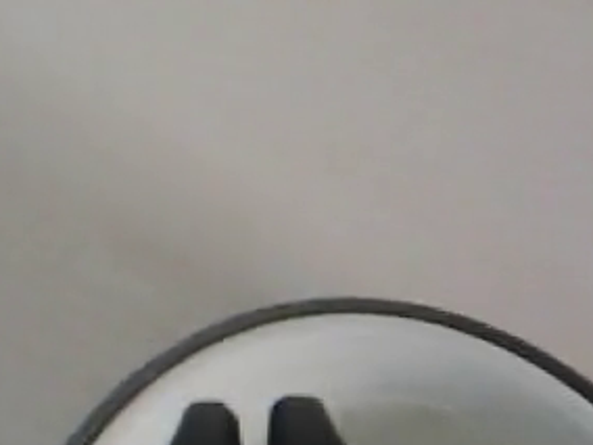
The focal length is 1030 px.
<question>The spot at pixel <449, 216>: more than 13 centimetres from the lens or not?</question>
<answer>yes</answer>
<question>Given the spot at pixel <143, 418> and the spot at pixel <226, 69>, return the one closer to the camera.</question>
<answer>spot at pixel <143, 418></answer>
<question>So is the spot at pixel <241, 111> further from the camera than 10 centimetres, would you say?</question>
<answer>yes</answer>
<question>depth from camera for the spot at pixel <222, 138>
I need it in cm. Leave out the unit.</question>
<answer>31.5</answer>
<question>Give me the range from the camera to the spot at pixel <408, 80>. I need it in cm. Leave out the unit.</question>
<answer>30.4</answer>
<question>I need the actual distance from the spot at pixel <241, 111> to the spot at pixel <222, 138>, not the on-screen one. I need it in cm. Leave out the unit.</question>
<answer>1.0</answer>
<question>Determine the distance from the spot at pixel <226, 69> to the spot at pixel <449, 216>. I need it in cm. Leave out the unit.</question>
<answer>8.5</answer>
<question>Please tell me the depth of the spot at pixel <61, 429> as seen from the camera. I need it in cm. Leave out the unit.</question>
<answer>30.2</answer>
